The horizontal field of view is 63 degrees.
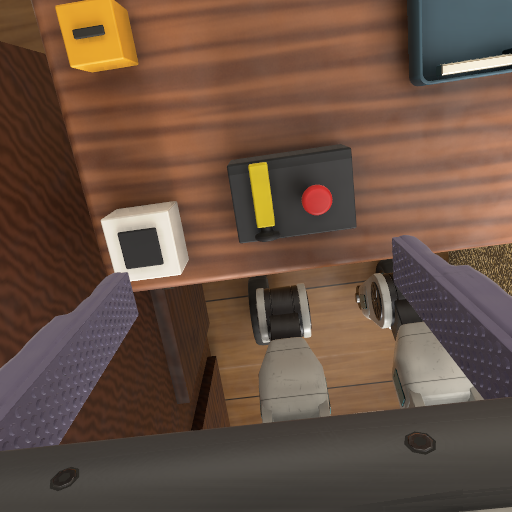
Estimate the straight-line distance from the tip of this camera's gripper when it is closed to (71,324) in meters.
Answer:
0.09

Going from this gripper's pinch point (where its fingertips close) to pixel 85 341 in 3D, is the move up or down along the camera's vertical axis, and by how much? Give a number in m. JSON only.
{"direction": "down", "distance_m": 0.021}

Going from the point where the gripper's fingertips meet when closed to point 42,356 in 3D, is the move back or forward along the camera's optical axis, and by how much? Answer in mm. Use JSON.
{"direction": "back", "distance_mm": 73}

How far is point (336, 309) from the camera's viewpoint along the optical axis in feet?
4.55

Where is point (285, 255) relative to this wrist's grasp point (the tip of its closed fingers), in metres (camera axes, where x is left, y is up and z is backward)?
(-0.032, 0.011, -0.277)

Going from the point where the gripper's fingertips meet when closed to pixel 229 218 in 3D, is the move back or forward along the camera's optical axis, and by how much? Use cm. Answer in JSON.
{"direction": "forward", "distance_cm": 26.4}

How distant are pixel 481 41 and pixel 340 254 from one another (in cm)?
25.1

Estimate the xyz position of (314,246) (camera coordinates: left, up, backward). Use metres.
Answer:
(-0.067, 0.011, -0.482)

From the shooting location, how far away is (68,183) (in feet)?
1.93

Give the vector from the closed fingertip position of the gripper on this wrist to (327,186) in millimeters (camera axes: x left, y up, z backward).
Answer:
(-67, 78, -202)

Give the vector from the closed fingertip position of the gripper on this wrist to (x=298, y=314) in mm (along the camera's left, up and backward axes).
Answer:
(-86, -111, -665)

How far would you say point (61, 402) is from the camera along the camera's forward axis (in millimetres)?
135

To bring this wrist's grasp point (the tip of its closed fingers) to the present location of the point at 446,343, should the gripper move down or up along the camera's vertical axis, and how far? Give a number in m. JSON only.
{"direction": "down", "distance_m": 0.020}

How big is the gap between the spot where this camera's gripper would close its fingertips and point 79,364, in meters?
0.09

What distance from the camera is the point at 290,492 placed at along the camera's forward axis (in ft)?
0.20

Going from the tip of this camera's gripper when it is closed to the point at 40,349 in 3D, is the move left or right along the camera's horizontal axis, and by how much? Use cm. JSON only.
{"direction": "left", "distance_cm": 7.4}

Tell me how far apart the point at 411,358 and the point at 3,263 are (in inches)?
25.75

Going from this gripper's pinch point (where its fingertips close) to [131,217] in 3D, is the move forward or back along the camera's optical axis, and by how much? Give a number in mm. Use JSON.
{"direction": "forward", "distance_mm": 214}

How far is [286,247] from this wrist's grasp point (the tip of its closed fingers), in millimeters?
277

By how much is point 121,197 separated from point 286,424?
16.97 inches
